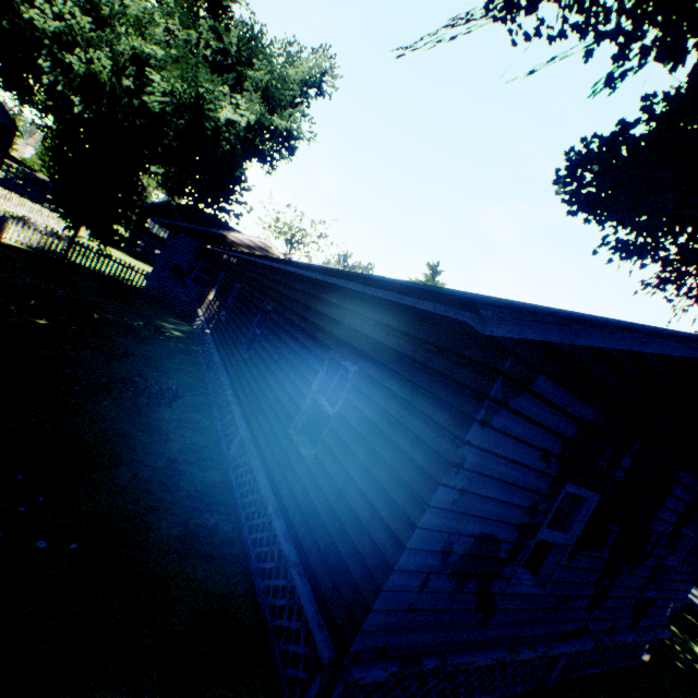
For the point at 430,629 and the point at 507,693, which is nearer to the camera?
the point at 430,629

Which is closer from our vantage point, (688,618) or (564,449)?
(564,449)

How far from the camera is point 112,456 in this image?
6305 millimetres

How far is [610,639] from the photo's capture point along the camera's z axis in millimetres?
6574

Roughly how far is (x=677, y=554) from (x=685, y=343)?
716 centimetres

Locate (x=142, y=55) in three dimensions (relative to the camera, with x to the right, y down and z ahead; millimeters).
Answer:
(-17553, -24963, 29641)

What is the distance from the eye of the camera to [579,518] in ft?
15.9

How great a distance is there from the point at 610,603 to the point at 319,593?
5.80 meters

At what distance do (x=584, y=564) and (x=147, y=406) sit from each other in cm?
938

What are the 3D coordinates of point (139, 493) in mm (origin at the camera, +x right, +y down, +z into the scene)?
(-3466, 2386, 5762)

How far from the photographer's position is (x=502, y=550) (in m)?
4.10

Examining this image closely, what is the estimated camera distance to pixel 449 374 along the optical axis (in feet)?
12.1

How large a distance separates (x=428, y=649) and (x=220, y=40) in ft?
141

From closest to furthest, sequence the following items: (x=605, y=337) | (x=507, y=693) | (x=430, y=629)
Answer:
1. (x=605, y=337)
2. (x=430, y=629)
3. (x=507, y=693)

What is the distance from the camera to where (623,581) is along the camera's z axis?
6242 mm

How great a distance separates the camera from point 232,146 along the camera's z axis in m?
31.1

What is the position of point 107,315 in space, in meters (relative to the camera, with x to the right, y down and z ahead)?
(-9.73, -1.34, 14.05)

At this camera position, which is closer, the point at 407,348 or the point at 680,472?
the point at 407,348

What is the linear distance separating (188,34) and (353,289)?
4164 cm

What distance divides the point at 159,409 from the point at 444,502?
789 cm

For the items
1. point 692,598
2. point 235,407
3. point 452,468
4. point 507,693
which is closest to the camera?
point 452,468

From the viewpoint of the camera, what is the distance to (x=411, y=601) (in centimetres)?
359

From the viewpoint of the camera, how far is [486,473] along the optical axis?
3549 mm
